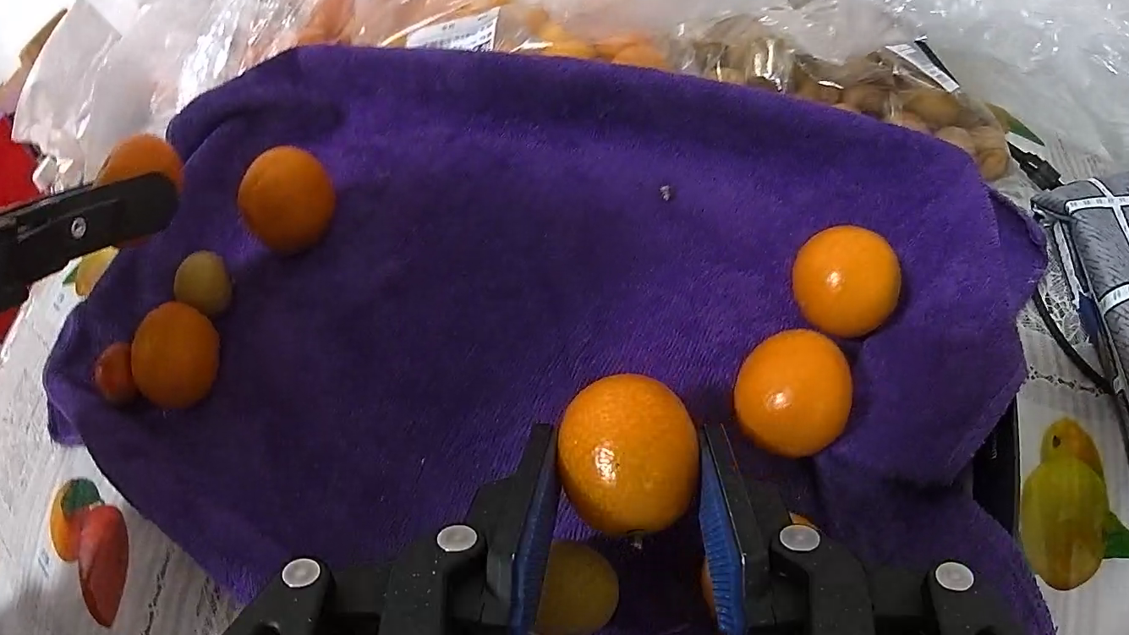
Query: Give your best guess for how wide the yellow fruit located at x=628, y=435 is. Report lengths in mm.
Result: 29
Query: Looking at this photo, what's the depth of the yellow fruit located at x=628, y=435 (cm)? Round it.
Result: 10
